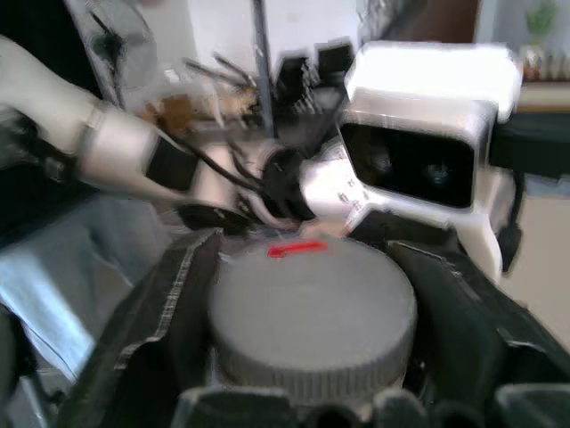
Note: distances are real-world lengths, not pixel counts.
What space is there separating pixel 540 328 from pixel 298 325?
0.04m

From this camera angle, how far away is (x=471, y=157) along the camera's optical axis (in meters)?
0.10

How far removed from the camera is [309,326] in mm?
73

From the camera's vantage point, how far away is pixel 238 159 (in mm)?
288

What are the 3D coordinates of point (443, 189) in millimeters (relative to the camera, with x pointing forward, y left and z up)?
(114, -51, 8)

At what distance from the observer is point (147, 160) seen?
274mm

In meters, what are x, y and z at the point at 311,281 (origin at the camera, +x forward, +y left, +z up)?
(0.085, -0.006, -0.016)

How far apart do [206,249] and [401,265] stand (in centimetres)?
5.1

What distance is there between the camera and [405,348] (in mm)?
72

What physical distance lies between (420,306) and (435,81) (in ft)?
0.22

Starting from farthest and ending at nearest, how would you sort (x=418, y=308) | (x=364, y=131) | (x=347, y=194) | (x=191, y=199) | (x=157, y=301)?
1. (x=191, y=199)
2. (x=347, y=194)
3. (x=364, y=131)
4. (x=418, y=308)
5. (x=157, y=301)

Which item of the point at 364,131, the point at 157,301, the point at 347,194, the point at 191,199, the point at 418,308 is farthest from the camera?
the point at 191,199

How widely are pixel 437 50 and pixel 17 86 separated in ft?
0.85

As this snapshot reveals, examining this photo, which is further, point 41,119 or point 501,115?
point 41,119

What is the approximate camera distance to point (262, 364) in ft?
0.22

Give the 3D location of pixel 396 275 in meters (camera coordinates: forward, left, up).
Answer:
(0.085, -0.027, -0.015)

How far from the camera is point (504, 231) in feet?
0.52

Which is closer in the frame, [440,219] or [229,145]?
[440,219]

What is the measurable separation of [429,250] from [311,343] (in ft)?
0.12

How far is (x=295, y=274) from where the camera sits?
8.8 centimetres

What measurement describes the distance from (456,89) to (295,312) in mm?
77

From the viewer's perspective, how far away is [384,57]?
0.12m

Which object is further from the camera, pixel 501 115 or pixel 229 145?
pixel 229 145
